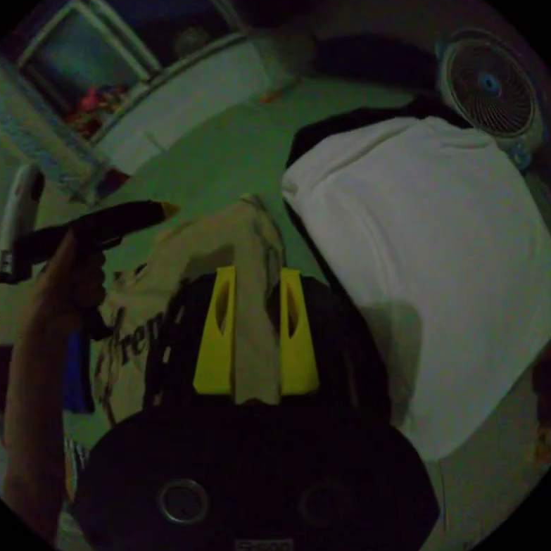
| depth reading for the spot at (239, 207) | 43.0 cm |
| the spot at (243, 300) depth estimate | 31.9 cm |
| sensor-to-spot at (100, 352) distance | 39.5 cm |
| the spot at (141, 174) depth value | 102.1 cm |
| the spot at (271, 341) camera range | 27.4 cm |
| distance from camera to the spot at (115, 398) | 32.2 cm |
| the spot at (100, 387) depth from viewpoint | 34.5 cm |
